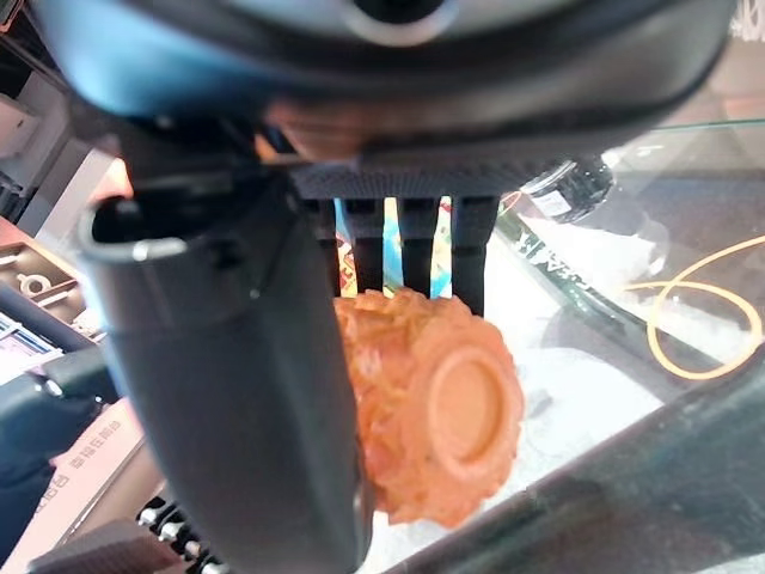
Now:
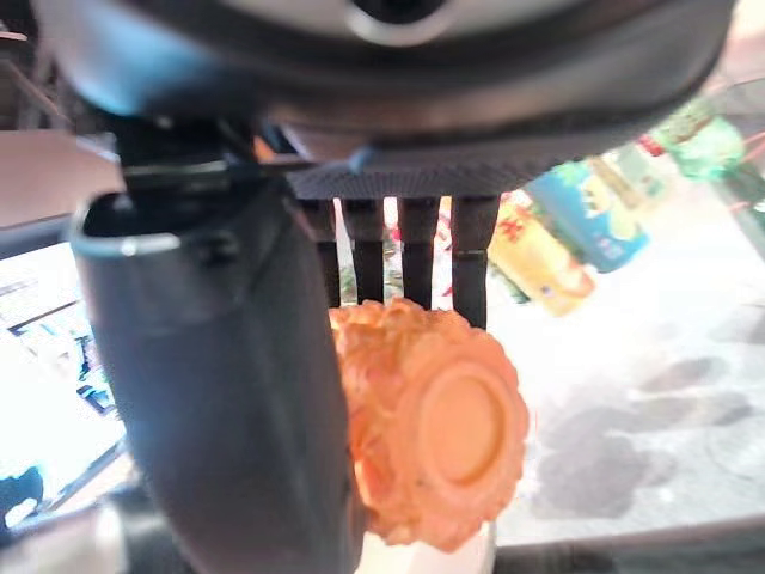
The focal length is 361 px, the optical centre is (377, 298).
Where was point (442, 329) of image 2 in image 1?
moved
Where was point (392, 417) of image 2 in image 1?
moved
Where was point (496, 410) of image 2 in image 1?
moved
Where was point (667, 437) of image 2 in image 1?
hidden
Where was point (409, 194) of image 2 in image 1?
on the gripper
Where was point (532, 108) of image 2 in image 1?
on the gripper
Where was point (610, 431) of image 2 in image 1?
hidden
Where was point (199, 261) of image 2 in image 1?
on the gripper
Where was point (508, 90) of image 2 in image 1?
on the gripper
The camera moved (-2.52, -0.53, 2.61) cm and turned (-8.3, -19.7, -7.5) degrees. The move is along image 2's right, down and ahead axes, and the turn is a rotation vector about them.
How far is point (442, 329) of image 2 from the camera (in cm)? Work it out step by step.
Match in image 1: it moved, so can't triangulate
Depth ≈ 10.2 cm
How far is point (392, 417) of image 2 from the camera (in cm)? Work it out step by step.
Match in image 1: it moved, so can't triangulate
Depth ≈ 8.6 cm
